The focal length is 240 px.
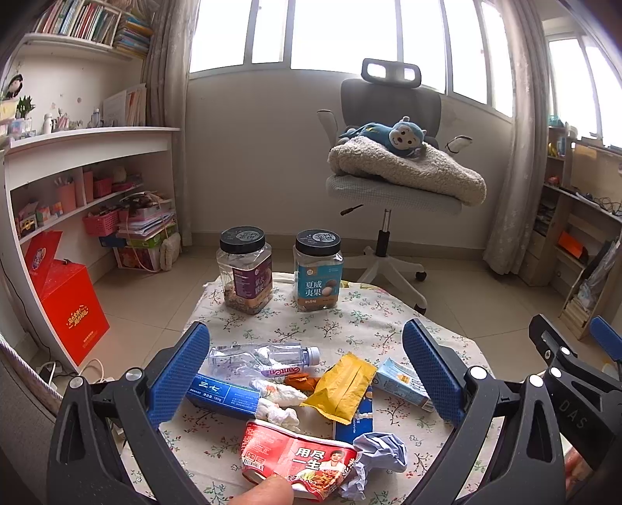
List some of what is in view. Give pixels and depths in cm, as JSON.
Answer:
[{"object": "blue box", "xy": [224, 392], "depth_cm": 26.7}, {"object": "crushed bottle", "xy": [264, 356], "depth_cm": 36.1}, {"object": "floral table", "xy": [350, 319], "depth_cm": 49.4}, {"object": "crumpled paper", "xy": [379, 455], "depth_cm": 18.5}, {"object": "yellow packet", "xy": [342, 387], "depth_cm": 30.1}, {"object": "red wrapper", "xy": [299, 462], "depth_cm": 19.8}]

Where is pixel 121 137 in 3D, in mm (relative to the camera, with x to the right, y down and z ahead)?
(-737, -478, 653)

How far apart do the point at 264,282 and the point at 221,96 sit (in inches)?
45.48

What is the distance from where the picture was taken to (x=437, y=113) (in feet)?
2.844

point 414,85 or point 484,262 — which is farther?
point 484,262

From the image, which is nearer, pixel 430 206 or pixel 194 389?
pixel 194 389

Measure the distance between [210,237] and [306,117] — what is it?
0.897m

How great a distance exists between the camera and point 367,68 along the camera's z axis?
2.954 ft

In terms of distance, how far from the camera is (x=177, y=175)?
1.142m

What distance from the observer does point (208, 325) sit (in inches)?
17.76

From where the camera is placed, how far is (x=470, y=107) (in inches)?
39.97

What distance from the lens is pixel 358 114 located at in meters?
0.971

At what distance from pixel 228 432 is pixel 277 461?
97mm

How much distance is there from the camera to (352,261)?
1087 millimetres

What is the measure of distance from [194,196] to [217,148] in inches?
12.60

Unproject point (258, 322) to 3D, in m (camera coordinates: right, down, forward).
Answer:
(-0.098, 0.133, 0.472)

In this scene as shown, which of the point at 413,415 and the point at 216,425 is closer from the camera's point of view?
the point at 216,425

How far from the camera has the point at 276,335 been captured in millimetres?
448
